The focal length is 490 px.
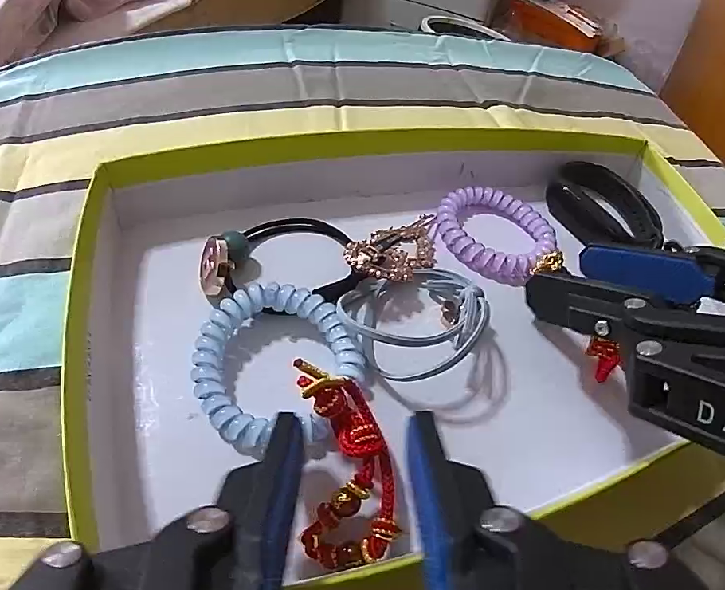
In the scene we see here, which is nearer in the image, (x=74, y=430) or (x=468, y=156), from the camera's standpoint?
(x=74, y=430)

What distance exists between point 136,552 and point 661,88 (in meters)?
1.84

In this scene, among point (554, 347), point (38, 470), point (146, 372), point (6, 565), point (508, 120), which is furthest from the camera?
point (508, 120)

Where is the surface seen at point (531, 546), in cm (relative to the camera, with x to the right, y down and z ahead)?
(2.8, 4.2, 7.0)

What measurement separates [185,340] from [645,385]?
13.9 centimetres

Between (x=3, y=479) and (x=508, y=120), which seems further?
(x=508, y=120)

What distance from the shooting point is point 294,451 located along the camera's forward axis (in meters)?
0.10

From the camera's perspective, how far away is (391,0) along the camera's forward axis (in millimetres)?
1129

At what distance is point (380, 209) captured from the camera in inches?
8.16

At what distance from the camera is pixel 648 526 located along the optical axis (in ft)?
0.45

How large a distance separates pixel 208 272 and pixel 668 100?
1622 mm

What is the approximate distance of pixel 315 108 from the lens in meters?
0.26

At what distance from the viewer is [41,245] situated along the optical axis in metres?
0.17

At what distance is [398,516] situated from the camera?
13.0cm

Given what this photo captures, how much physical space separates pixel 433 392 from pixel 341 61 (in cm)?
23.8

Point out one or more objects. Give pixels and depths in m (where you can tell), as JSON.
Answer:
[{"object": "light blue coil tie", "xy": [238, 332]}, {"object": "red cord bracelet", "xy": [354, 420]}, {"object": "grey elastic", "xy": [421, 332], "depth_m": 0.171}, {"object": "rhinestone clip", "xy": [389, 253], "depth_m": 0.186}]

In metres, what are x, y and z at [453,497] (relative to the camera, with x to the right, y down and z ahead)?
(0.017, 0.038, 0.086)

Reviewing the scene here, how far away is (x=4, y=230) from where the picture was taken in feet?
0.57
